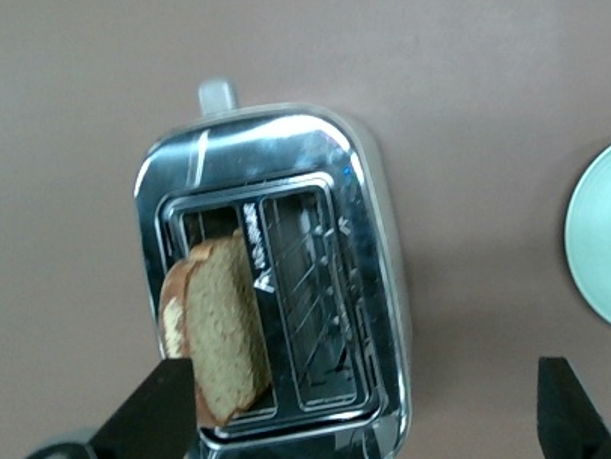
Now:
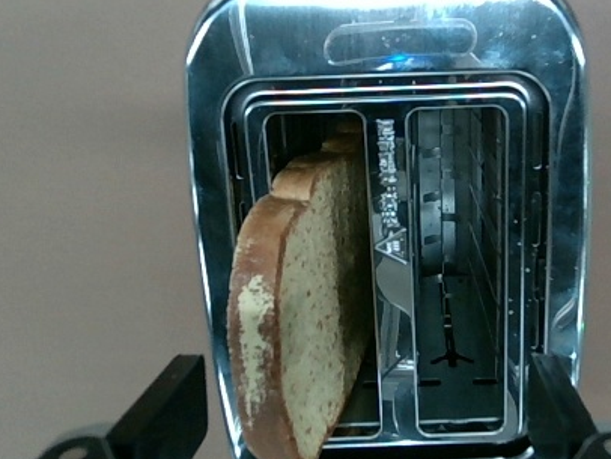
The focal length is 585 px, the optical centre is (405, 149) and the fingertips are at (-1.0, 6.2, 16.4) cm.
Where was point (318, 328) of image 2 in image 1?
[222, 337]
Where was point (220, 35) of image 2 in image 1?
[152, 171]
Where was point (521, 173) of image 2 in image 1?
[331, 226]
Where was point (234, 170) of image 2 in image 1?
[167, 250]
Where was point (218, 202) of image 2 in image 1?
[158, 269]
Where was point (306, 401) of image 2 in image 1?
[214, 379]
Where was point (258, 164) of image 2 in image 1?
[179, 244]
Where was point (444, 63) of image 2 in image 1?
[274, 169]
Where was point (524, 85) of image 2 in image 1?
[324, 175]
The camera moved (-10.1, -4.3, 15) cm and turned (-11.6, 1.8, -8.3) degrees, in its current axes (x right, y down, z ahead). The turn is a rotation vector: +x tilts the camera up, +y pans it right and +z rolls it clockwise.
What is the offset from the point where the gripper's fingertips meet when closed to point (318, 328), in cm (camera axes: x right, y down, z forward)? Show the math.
Match in image 1: (222, 337)
Lens distortion: small
Without the rotation = (222, 337) rotated by (11.6, -1.8, 8.3) degrees = (193, 186)
Shift in y = 186 - 328 = -142 px
Pixels from centre = 186 - 149 = 37 px
Depth = (focal length * move down - pixels from centre * move ahead) / shift = (585 * (-4.3) - 37 * 15) / (-142) = (-2515.5 - 555) / (-142) = -3070.5 / (-142) = 21.6 cm
Right of the camera = (x - centre x) * depth / focal length = (318 - 405) * 21.6 / 585 = -3.2 cm
Down from the camera = (y - centre y) * depth / focal length = (328 - 149) * 21.6 / 585 = 6.6 cm
Offset = (right, down, depth) - fingertips = (-3.2, 6.6, 21.6) - (-1.0, 6.2, 16.4) = (-2.2, 0.4, 5.2) cm
Between the fingers? no
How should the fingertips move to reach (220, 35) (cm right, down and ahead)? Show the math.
Match in image 1: (152, 171)
Lens distortion: small
Without the rotation = (152, 171) rotated by (11.6, -1.8, 8.3) degrees = (133, 12)
Shift in x = 133 - 220 = -87 px
Pixels from centre = 133 - 405 = -272 px
Depth = (focal length * move right - pixels from centre * move ahead) / shift = (585 * (-10.1) - (-272) * 15) / (-87) = (-5908.5 - (-4080)) / (-87) = -1828.5 / (-87) = 21.0 cm
Right of the camera = (x - centre x) * depth / focal length = (220 - 405) * 21.0 / 585 = -6.6 cm
Down from the camera = (y - centre y) * depth / focal length = (35 - 149) * 21.0 / 585 = -4.1 cm
Offset = (right, down, depth) - fingertips = (-6.6, -4.1, 21.0) - (-1.0, 6.2, 16.4) = (-5.6, -10.3, 4.6) cm
Between the fingers? no
